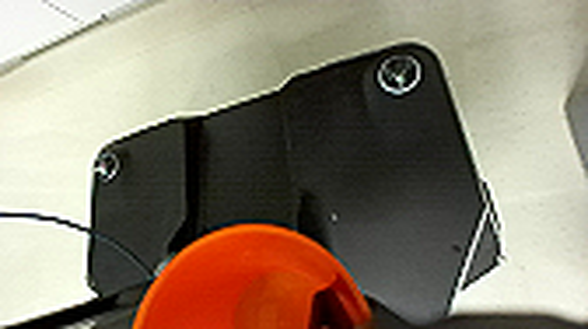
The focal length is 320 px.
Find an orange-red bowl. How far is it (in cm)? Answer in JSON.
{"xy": [246, 285], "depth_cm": 15.1}
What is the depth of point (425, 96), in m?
0.415
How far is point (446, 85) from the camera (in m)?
0.410
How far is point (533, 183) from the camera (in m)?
0.602
